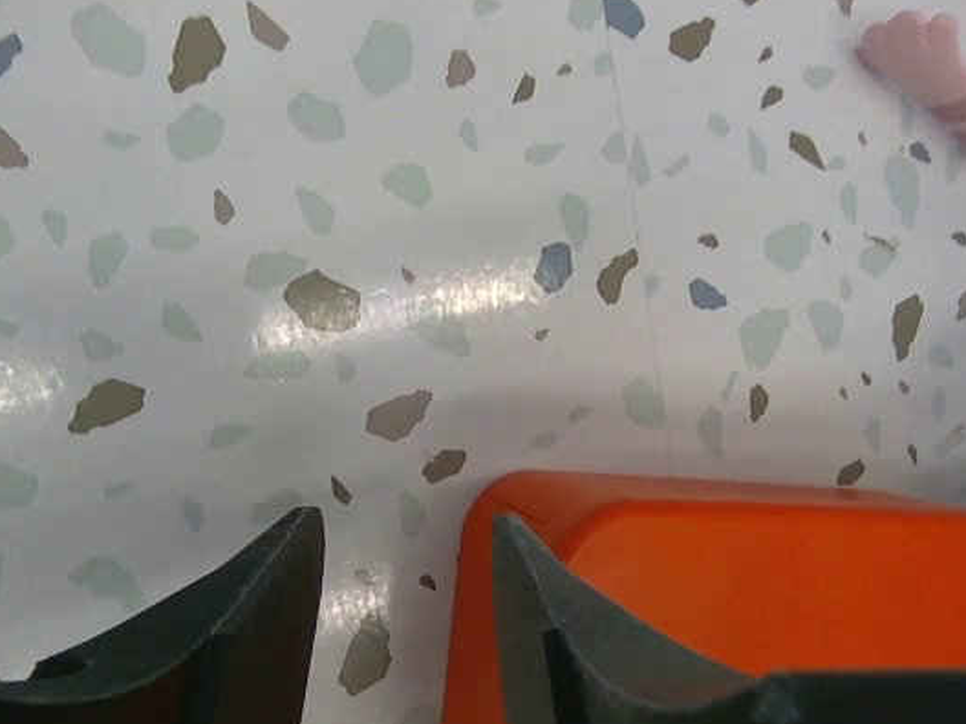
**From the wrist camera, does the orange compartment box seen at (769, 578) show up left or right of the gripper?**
From what I can see, right.

